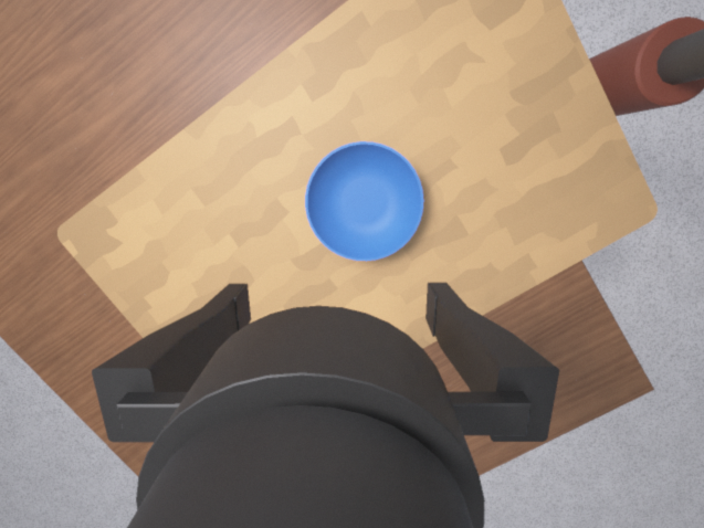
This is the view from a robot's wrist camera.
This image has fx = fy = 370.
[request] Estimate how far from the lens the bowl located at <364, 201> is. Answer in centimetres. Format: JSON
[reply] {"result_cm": 48.3}
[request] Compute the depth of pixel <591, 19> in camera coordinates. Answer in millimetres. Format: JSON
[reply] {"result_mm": 1230}
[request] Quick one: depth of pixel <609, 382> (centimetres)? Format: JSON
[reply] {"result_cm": 54.2}
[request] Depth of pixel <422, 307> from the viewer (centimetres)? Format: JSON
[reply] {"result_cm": 52.3}
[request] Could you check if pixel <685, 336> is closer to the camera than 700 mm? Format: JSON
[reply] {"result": false}
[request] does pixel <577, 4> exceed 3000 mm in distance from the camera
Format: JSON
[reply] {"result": false}
